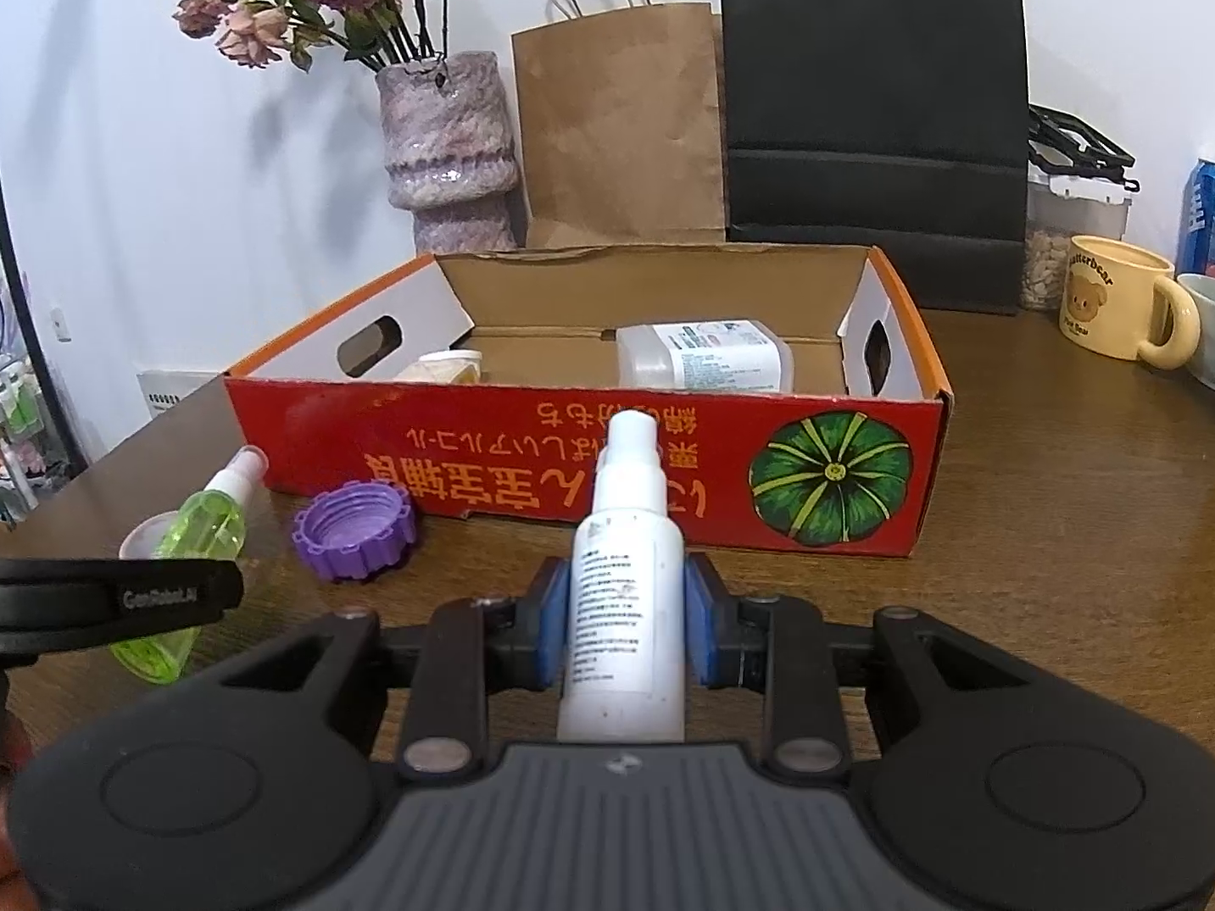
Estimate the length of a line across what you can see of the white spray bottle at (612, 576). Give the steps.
Physical size ~ 2.4 cm
Opposite edges: (571, 576), (683, 578)
Apparent size = sqrt((683 - 571)**2 + (578 - 576)**2) = 112 px
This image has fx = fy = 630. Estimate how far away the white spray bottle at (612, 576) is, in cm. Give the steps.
Distance = focal length * physical size / apparent size = 630 * 2.4 / 112 = 13.5 cm
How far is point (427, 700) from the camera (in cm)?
6.6
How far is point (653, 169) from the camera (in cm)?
53.3
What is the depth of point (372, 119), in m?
0.656
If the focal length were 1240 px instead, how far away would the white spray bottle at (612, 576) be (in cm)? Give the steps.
Distance = focal length * physical size / apparent size = 1240 * 2.4 / 112 = 26.6 cm
